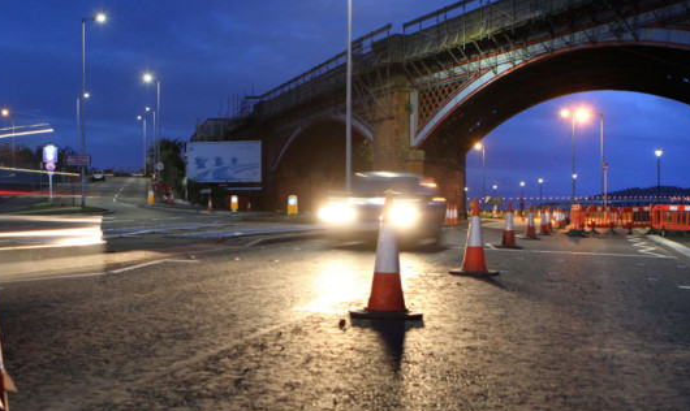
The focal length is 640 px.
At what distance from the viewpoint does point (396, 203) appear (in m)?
14.4

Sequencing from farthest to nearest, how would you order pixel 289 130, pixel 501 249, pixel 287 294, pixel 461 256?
pixel 289 130 → pixel 501 249 → pixel 461 256 → pixel 287 294

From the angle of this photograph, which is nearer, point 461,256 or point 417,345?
point 417,345

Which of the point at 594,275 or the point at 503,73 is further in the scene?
the point at 503,73

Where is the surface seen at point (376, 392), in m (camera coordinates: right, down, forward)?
(0.18, 1.07, 3.70)

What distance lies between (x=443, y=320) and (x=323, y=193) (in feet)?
199

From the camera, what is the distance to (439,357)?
4567mm

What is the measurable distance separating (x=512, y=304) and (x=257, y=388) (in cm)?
396

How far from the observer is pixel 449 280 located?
29.1ft

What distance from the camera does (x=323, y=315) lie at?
19.8 feet

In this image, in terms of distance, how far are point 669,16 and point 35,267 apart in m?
22.3

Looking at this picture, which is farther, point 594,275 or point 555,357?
point 594,275

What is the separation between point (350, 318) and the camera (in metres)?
5.96

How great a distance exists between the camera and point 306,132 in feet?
172

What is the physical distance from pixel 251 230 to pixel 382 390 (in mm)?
15167

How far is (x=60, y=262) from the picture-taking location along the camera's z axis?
32.8ft

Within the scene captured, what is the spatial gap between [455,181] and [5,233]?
31.8 m

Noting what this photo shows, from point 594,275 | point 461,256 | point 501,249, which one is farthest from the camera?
point 501,249

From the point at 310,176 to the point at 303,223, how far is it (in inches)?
1441

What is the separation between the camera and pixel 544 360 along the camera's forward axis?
4543 mm

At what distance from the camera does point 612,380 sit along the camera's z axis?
13.3ft

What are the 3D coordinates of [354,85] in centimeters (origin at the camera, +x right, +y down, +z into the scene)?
(59, -740, 3943)

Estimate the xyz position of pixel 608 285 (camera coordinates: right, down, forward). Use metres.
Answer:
(3.54, 1.07, 8.81)
